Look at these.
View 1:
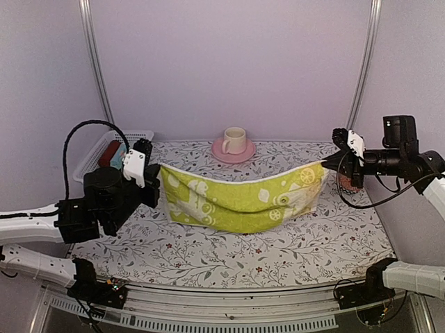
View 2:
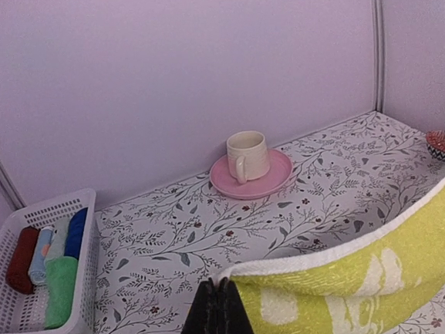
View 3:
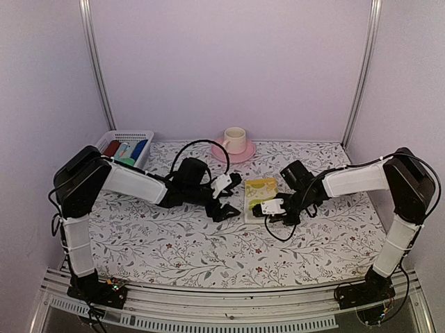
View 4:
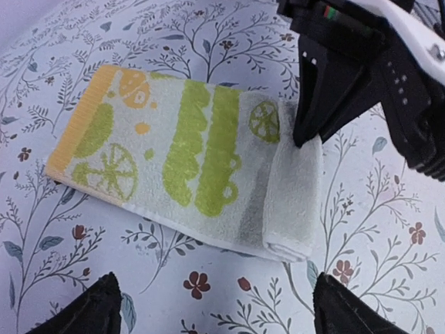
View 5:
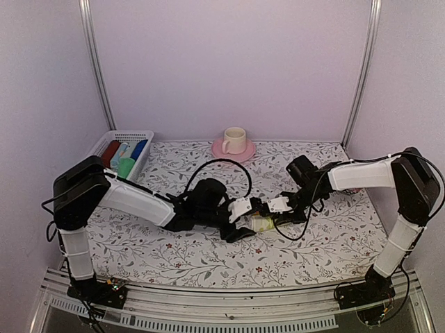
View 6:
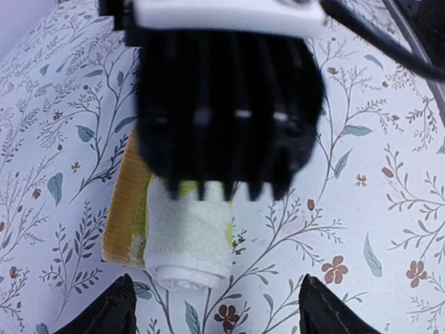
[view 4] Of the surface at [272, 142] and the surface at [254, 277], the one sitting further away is the surface at [272, 142].
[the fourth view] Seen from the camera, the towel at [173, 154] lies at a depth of 18.8 cm.
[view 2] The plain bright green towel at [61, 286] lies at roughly 34.0 cm from the camera.
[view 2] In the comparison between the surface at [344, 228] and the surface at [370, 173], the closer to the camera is the surface at [344, 228].
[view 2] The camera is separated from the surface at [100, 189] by 62.5 cm.
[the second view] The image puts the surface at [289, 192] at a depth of 56.5 cm.
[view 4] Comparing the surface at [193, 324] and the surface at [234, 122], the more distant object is the surface at [234, 122].
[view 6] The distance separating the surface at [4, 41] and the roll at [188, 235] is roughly 59.4 cm.
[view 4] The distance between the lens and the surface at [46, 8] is 37.7 cm.
